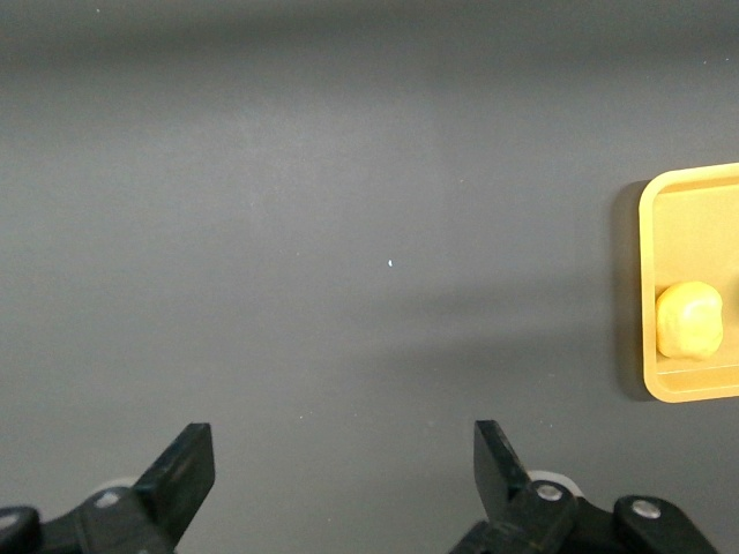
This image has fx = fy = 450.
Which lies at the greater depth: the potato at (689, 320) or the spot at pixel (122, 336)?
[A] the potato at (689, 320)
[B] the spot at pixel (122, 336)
[B]
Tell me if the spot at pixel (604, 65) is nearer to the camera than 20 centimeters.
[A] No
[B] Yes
[A]
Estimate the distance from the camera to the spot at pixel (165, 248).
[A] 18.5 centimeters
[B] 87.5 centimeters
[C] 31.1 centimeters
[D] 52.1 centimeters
[D]
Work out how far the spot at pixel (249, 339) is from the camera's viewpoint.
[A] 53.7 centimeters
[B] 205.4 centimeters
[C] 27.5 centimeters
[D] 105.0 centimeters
[A]
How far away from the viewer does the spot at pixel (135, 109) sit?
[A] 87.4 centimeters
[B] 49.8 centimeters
[B]
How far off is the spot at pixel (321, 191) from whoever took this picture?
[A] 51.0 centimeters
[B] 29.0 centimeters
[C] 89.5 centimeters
[A]
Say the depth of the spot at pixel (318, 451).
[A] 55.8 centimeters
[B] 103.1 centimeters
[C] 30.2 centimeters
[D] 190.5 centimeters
[A]
